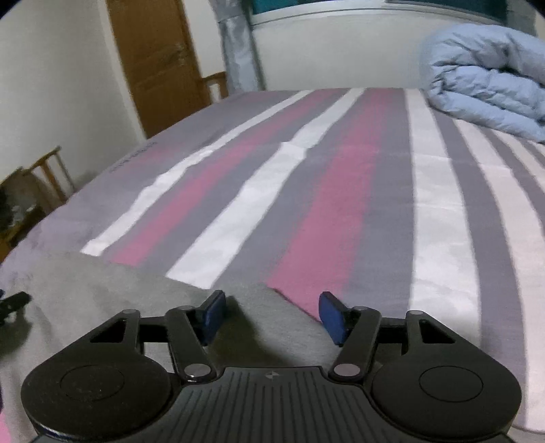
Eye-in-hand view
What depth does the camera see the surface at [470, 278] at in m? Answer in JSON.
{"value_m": 0.108}

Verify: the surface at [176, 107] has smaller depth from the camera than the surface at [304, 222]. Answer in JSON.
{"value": false}

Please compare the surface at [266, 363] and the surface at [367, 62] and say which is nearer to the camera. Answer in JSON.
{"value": "surface at [266, 363]"}

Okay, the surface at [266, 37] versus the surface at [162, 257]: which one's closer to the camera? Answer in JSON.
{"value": "surface at [162, 257]"}

